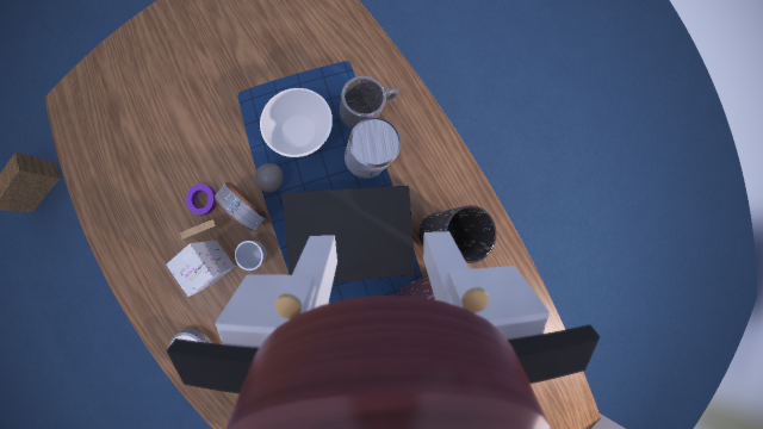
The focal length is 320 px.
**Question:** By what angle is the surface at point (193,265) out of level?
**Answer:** 1°

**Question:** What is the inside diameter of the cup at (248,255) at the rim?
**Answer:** 42 millimetres

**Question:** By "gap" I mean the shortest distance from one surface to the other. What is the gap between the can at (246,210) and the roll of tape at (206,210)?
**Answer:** 18 millimetres

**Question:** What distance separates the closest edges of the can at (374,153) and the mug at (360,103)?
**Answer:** 13 millimetres

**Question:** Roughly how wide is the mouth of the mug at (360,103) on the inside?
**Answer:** 61 millimetres

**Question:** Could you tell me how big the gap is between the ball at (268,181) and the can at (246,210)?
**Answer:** 23 millimetres

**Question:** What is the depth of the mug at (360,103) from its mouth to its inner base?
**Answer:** 70 millimetres

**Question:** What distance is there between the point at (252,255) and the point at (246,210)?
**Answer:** 106 millimetres

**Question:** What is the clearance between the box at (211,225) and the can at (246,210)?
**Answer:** 26 millimetres

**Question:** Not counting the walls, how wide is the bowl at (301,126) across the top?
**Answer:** 110 millimetres

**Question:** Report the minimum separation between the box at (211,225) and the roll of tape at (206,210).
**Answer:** 18 millimetres

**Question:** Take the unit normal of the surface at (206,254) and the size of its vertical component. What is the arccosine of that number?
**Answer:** 90°

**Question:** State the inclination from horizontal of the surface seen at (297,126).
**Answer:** 0°

